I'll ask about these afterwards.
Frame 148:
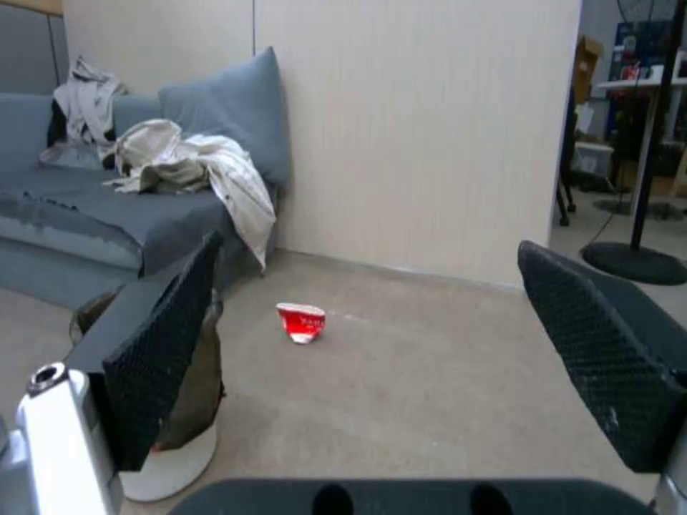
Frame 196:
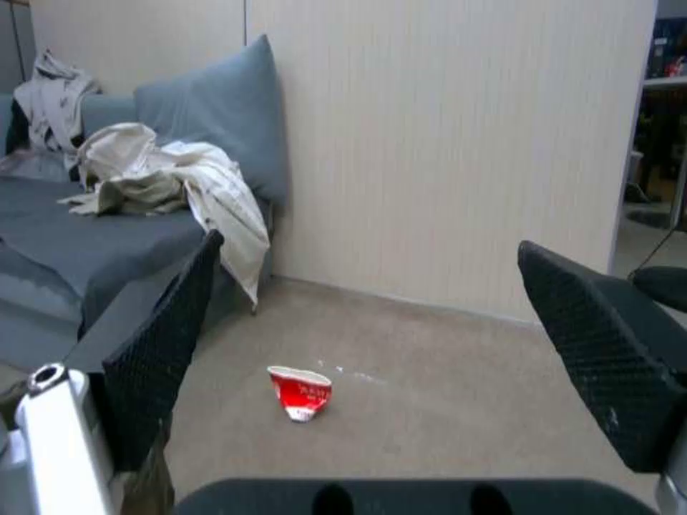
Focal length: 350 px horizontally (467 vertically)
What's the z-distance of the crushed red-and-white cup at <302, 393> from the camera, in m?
0.82 metres
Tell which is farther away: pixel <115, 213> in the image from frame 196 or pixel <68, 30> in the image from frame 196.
Pixel <68, 30> in the image from frame 196
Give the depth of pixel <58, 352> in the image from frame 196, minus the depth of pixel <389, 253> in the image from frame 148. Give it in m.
-0.74 metres
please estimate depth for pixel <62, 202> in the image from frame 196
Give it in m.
1.15 metres
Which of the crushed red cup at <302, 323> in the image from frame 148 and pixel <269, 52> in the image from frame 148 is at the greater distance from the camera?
Pixel <269, 52> in the image from frame 148
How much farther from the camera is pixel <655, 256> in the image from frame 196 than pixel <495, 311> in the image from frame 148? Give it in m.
0.50 metres
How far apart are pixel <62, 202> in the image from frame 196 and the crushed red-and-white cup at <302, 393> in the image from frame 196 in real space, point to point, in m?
0.97 metres
